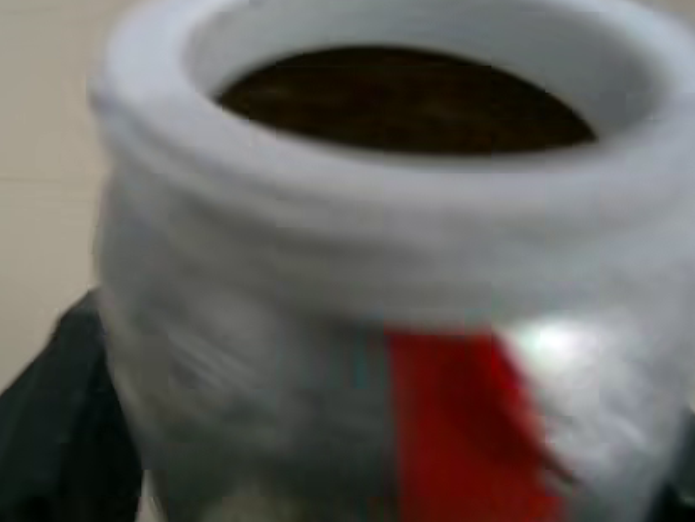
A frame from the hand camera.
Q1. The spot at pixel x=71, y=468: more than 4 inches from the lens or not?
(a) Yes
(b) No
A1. b

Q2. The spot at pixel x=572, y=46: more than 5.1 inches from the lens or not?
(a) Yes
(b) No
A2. b

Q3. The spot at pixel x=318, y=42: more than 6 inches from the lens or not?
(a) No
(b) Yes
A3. a

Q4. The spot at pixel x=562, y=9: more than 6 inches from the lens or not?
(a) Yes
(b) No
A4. b

